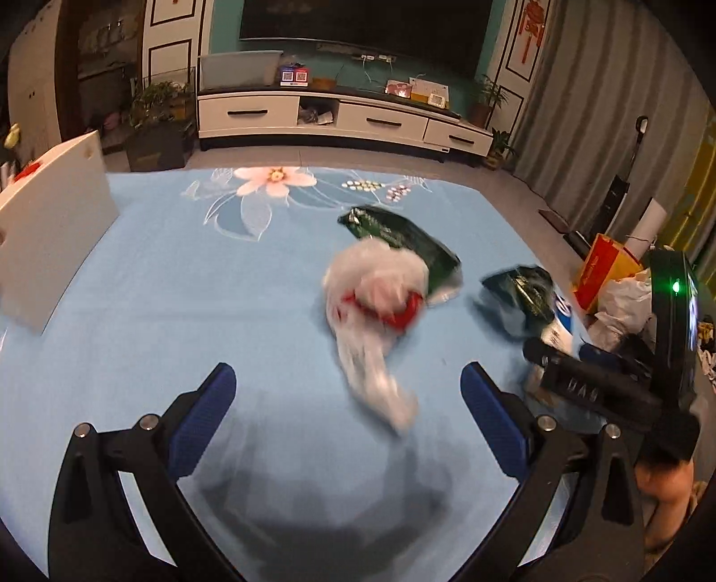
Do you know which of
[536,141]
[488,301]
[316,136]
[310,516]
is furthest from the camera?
[536,141]

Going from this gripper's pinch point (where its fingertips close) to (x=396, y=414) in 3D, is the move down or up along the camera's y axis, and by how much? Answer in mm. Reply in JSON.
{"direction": "down", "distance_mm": 31}

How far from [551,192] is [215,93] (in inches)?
102.23

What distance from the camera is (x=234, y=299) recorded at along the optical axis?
0.20 meters

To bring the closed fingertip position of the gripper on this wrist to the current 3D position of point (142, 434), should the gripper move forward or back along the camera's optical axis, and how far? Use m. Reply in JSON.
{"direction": "back", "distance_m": 0.075}

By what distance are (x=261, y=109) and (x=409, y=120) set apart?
0.93 meters

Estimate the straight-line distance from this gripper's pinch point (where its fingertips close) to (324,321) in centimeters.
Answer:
7.3

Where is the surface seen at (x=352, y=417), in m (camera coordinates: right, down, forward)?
(0.004, 0.079, 0.156)

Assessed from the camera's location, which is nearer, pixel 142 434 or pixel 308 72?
pixel 142 434

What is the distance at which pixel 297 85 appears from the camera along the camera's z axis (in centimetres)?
127.6

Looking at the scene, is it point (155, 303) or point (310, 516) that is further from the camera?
point (155, 303)

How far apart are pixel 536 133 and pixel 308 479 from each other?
2809mm

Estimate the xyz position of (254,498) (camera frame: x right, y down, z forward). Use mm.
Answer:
(-50, 114, 112)

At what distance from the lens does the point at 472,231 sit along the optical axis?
330 mm

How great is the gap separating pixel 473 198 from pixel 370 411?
381mm

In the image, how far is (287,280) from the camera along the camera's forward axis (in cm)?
22.3

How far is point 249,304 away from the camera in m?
0.20

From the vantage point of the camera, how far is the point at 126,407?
12.4 centimetres

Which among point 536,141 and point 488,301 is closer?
point 488,301

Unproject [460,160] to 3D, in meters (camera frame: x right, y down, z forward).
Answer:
(0.908, -1.022, 1.893)

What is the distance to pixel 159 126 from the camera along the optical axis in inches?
44.55

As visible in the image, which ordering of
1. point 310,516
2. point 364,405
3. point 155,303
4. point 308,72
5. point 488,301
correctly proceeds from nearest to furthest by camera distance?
1. point 310,516
2. point 364,405
3. point 155,303
4. point 488,301
5. point 308,72

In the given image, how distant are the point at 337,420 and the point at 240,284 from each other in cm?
13.0

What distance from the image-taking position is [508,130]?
1.89 metres

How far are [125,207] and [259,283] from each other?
24.0 centimetres

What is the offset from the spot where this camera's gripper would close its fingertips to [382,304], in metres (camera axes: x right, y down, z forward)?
(0.021, -0.026, 0.027)

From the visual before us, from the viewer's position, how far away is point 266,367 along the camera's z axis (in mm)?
169
